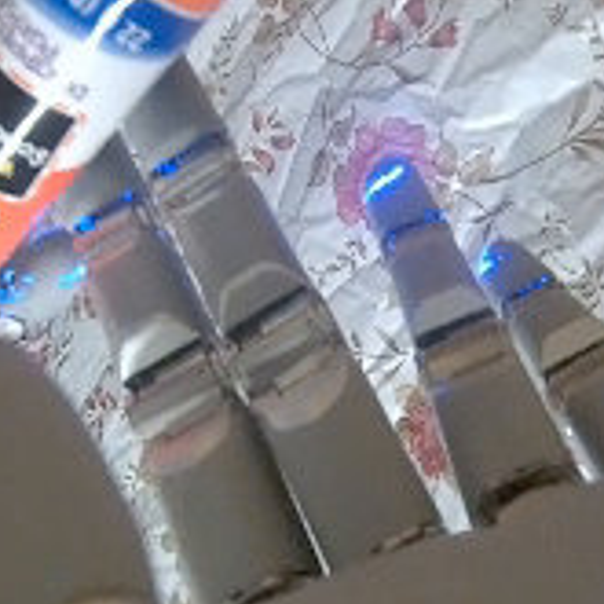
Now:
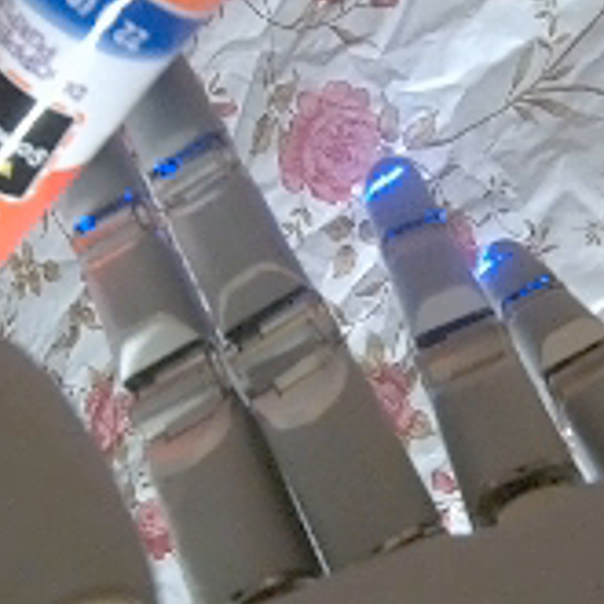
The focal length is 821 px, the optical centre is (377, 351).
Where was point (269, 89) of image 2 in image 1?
[327, 124]
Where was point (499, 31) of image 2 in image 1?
[557, 72]
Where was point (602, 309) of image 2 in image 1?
out of view
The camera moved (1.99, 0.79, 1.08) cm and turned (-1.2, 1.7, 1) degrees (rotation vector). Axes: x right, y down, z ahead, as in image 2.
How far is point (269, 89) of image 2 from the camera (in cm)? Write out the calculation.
Same point in image 1: (327, 124)
Lens distortion: small, but non-square pixels can throw off triangulation
Depth by eye: about 60.2 cm
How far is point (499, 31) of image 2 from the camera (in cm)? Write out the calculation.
Same point in image 1: (557, 72)
Lens distortion: small, but non-square pixels can throw off triangulation
Depth by eye: about 51.9 cm
